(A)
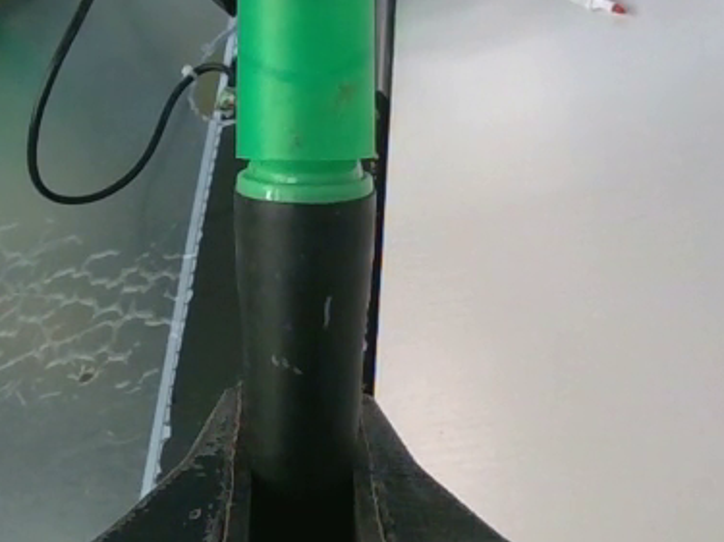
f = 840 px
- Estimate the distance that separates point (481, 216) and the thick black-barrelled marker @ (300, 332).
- 36.0 centimetres
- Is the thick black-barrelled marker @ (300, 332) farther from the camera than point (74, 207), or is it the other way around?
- point (74, 207)
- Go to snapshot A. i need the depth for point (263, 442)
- 9.8 centimetres
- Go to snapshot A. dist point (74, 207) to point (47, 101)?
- 14.3 centimetres
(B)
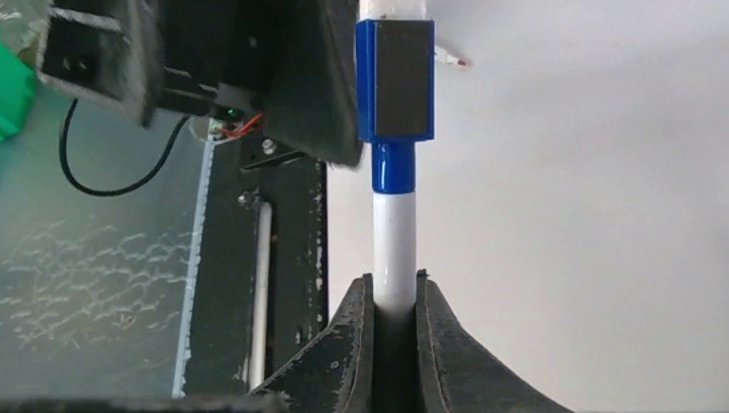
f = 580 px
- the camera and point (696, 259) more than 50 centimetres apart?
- no
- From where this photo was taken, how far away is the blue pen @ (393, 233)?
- 11.6 centimetres
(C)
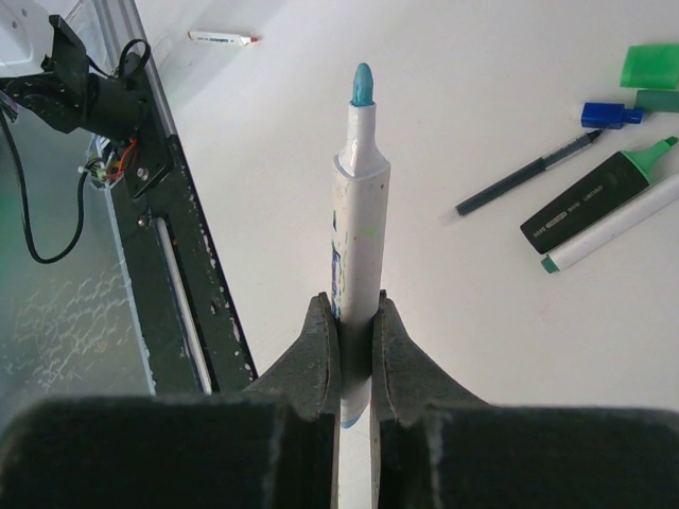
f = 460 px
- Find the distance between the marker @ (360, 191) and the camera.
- 9.9 centimetres
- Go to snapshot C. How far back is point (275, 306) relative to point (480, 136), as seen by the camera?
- 7.6 centimetres
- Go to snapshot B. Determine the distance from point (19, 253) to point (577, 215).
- 56.3 centimetres
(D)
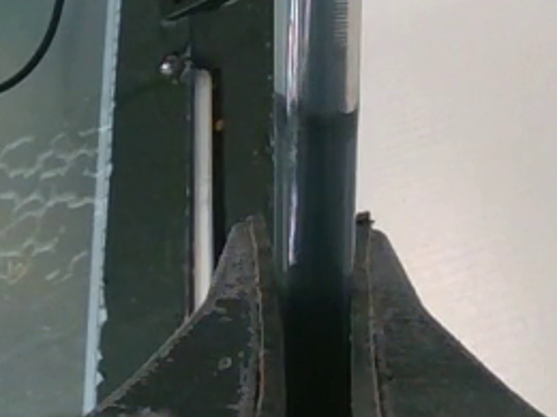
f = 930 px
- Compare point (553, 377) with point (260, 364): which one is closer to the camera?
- point (260, 364)
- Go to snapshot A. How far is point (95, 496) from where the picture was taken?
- 45.4 centimetres
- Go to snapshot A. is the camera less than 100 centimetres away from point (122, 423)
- yes
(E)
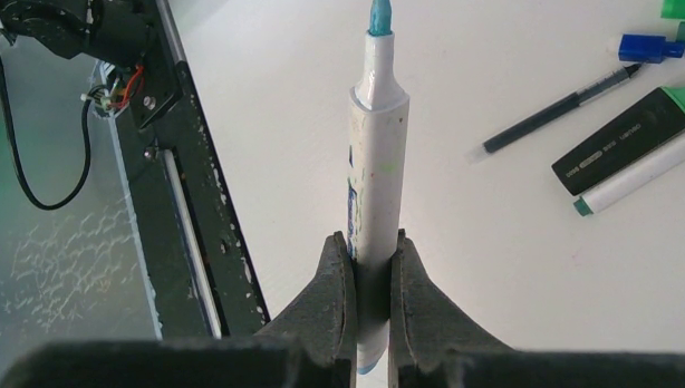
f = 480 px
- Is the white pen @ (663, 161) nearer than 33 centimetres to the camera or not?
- yes
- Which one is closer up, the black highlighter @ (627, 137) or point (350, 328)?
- point (350, 328)
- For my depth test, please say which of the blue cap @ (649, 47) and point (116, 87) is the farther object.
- point (116, 87)
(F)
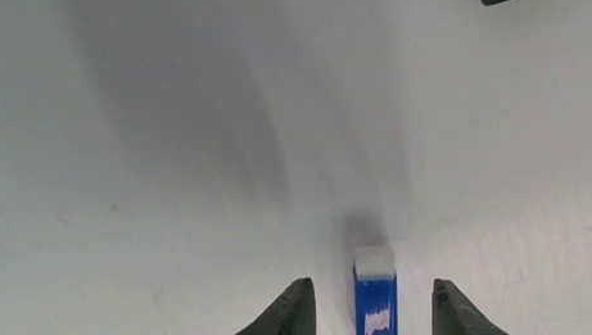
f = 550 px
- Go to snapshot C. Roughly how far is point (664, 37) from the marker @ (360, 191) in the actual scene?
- 28.9 centimetres
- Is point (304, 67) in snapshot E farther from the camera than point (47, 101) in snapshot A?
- no
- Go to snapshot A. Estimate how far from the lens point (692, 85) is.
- 43.1 centimetres
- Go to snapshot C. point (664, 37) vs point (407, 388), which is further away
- point (664, 37)
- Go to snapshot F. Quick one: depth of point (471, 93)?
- 15.7 centimetres
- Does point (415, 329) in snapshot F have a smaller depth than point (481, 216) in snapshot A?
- yes
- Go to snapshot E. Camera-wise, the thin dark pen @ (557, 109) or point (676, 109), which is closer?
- point (676, 109)
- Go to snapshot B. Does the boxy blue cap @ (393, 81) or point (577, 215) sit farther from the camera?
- point (577, 215)
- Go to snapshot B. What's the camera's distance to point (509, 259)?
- 40.3 centimetres
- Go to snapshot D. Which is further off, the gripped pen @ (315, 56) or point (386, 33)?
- point (386, 33)
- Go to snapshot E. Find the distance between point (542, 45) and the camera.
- 30.8 centimetres
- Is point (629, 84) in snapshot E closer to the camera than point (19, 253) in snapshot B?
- yes
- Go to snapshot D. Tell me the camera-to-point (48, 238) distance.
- 54.1 centimetres
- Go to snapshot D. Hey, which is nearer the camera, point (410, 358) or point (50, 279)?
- point (410, 358)
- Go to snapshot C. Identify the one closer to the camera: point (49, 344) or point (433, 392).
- point (433, 392)
